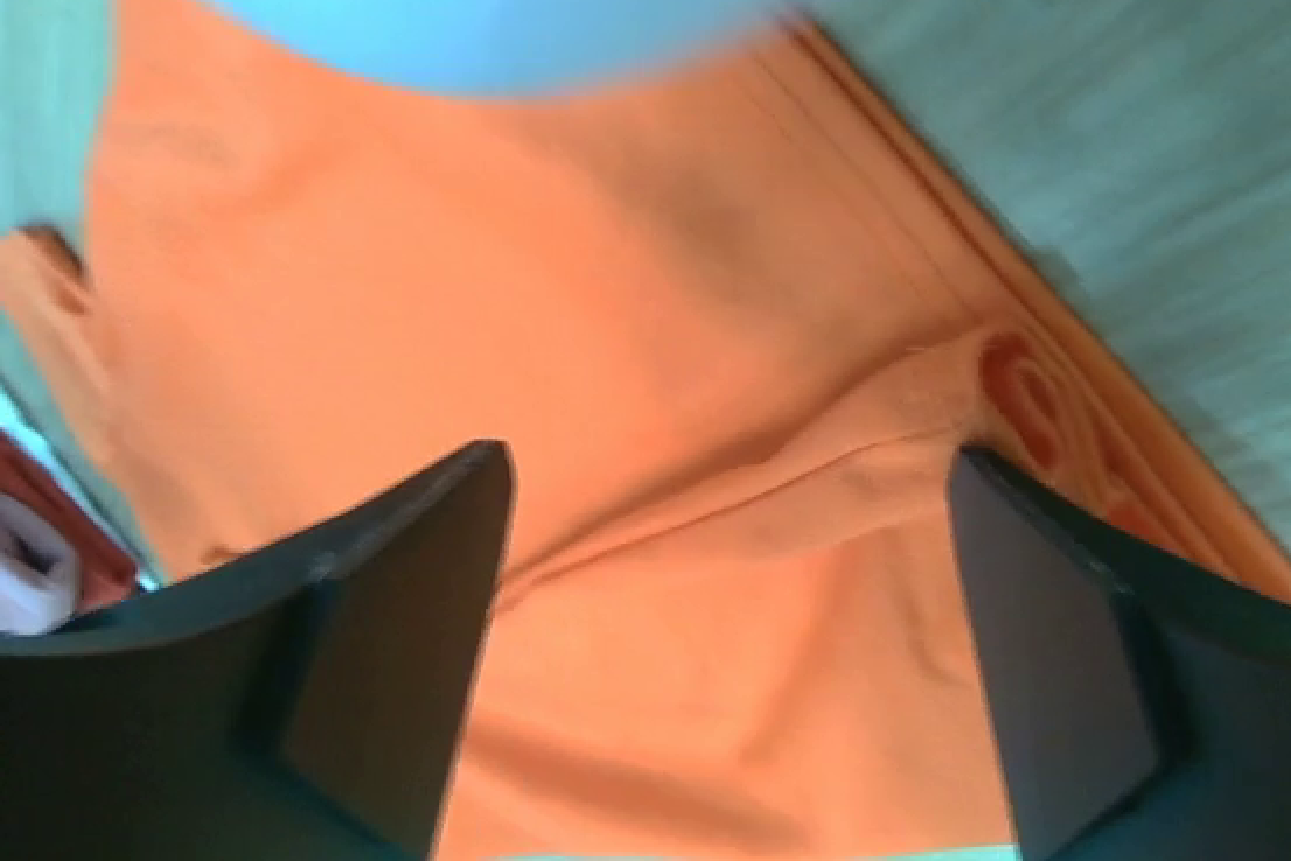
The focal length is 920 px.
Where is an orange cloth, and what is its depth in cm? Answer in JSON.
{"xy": [729, 320], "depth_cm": 18.8}
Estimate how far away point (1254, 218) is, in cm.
12.3
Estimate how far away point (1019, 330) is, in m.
0.15
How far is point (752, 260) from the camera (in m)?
0.18
